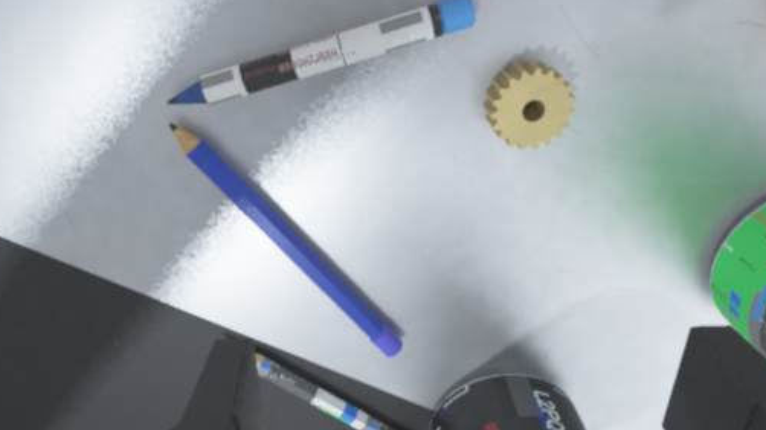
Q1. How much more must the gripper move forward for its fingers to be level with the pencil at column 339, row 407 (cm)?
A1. Around 11.5 cm forward.

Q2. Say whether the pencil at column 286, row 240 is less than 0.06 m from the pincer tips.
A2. no

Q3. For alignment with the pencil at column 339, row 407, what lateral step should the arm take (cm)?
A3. Something like 2.0 cm to the left.

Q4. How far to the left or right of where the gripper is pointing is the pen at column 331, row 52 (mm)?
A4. Approximately 25 mm to the left.

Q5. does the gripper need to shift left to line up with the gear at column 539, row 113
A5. no

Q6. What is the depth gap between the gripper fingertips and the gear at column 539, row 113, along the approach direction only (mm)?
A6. About 114 mm, forward only.

